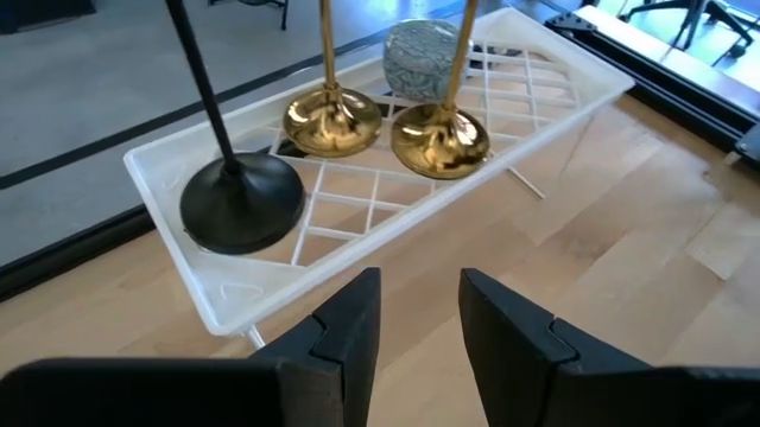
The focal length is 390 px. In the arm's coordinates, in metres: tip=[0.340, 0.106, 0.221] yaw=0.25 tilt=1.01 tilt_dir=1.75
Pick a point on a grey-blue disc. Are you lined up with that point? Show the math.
Grey-blue disc: at (420, 58)
Spot straight below the gripper: (367, 425)
Offset right in the image ≈ 0.018 m
Offset up in the image ≈ 0.185 m
Image right, in the arm's axes = (cos(yaw), sin(yaw)) = (cos(0.25), sin(0.25)) = (0.969, 0.247)
Image up, in the arm's axes = (-sin(yaw), cos(yaw)) = (-0.247, 0.969)
Move = offset right * image right + offset up * image up = 0.018 * (0.969, 0.247) + 0.185 * (-0.247, 0.969) = (-0.028, 0.184) m
New position = tip + move = (0.340, 0.106) + (-0.028, 0.184) = (0.312, 0.290) m
Length of the move = sqrt((-0.028)^2 + 0.184^2) = 0.186 m
Lined up (within 0.02 m)? 0.186 >= 0.02, so no
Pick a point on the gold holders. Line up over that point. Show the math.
Gold holders: at (439, 135)
Spot straight below the gripper: (367, 425)
Offset right in the image ≈ 0.032 m
Offset up in the image ≈ 0.137 m
Image right, in the arm's axes = (cos(yaw), sin(yaw)) = (cos(0.25), sin(0.25)) = (0.969, 0.247)
Image up, in the arm's axes = (-sin(yaw), cos(yaw)) = (-0.247, 0.969)
Move = offset right * image right + offset up * image up = 0.032 * (0.969, 0.247) + 0.137 * (-0.247, 0.969) = (-0.003, 0.141) m
New position = tip + move = (0.340, 0.106) + (-0.003, 0.141) = (0.337, 0.247) m
Length of the move = sqrt((-0.003)^2 + 0.141^2) = 0.141 m
Lined up to begin with (within 0.02 m)? 0.141 >= 0.02, so no
